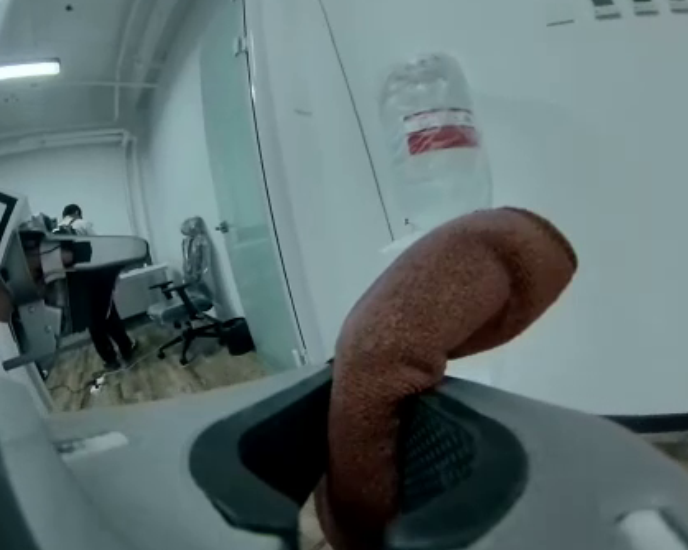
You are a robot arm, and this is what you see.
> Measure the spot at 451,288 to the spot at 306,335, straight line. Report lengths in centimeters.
94.7 centimeters
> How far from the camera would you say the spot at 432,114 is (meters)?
0.452 meters
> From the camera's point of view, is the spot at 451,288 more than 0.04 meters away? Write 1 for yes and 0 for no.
1
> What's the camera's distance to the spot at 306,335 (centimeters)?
97.2 centimeters
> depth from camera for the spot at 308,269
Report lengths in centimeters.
98.4 centimeters
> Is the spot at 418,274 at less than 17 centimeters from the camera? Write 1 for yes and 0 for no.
1
